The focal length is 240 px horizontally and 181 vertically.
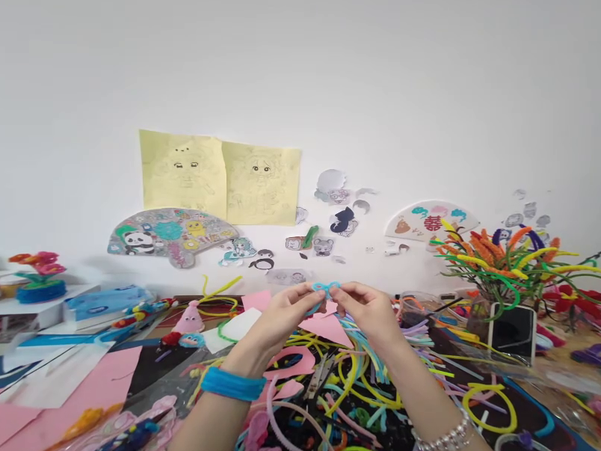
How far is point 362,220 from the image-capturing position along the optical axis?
2.365ft

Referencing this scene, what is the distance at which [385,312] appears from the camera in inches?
11.33

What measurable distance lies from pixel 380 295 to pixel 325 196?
1.490 feet

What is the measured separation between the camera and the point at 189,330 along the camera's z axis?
55.7cm

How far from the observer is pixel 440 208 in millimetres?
728

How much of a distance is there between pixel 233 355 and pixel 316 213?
510 mm

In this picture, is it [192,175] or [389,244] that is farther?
[389,244]

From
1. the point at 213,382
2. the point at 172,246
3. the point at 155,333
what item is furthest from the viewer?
the point at 172,246

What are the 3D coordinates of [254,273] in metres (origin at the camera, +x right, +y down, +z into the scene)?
(-0.137, 0.194, 0.744)

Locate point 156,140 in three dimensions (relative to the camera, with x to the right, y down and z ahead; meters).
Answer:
(-0.370, -0.294, 0.644)

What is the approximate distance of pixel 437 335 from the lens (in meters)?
0.521

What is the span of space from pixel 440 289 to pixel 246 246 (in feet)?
2.294

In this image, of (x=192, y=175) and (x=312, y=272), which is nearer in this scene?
(x=192, y=175)

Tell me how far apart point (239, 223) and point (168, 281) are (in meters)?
0.309

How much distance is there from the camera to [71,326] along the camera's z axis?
23.07 inches

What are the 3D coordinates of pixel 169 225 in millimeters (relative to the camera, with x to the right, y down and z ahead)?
(-362, -2, 698)

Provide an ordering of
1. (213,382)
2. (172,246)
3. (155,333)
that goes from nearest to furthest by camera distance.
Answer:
(213,382)
(155,333)
(172,246)

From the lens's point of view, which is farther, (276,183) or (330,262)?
(330,262)

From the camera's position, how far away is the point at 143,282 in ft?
2.453

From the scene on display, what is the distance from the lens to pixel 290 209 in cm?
70.4

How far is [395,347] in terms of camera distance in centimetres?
26.4

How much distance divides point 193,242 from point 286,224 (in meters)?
0.269

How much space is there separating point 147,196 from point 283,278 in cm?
49.2
